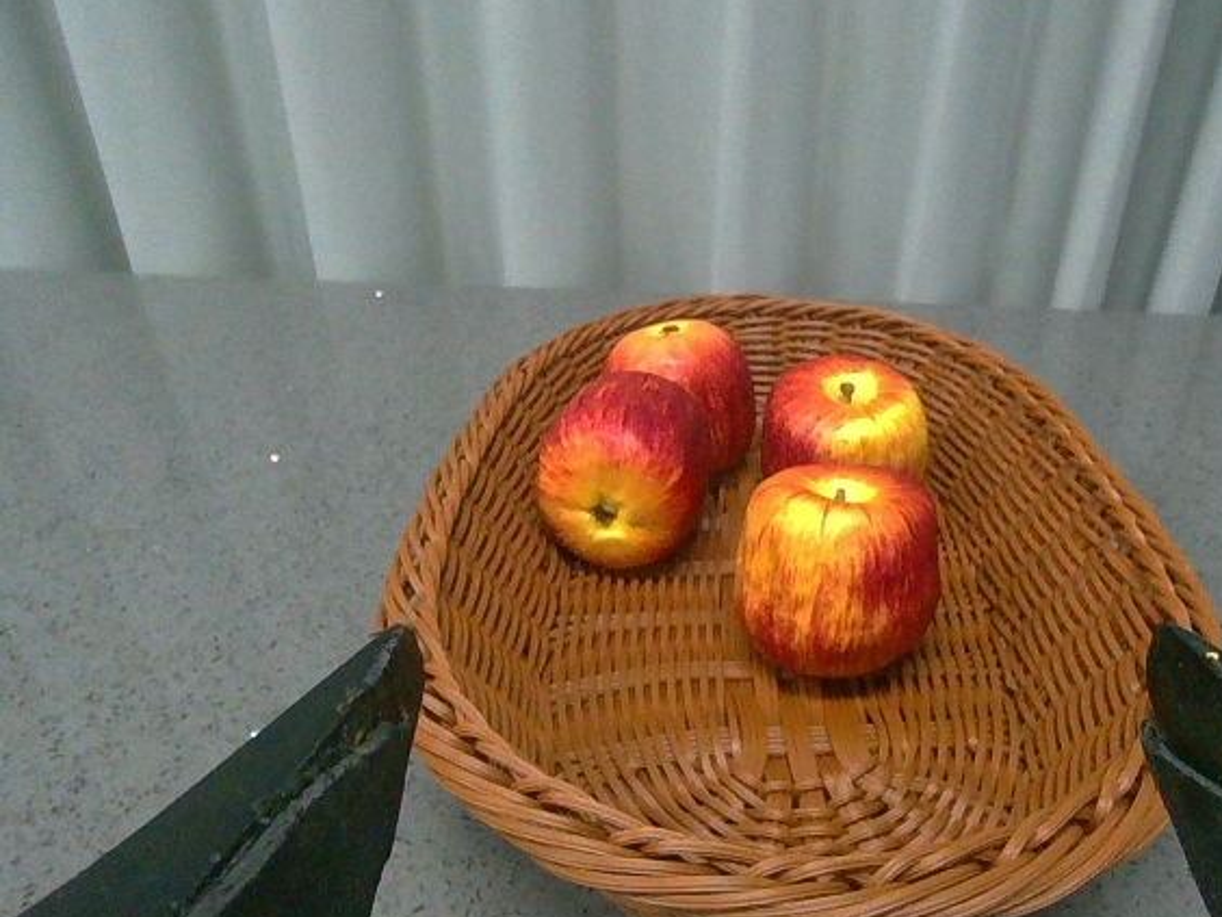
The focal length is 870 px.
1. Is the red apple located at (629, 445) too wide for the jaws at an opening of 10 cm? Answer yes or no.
No
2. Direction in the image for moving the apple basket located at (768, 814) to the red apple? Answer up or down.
Up
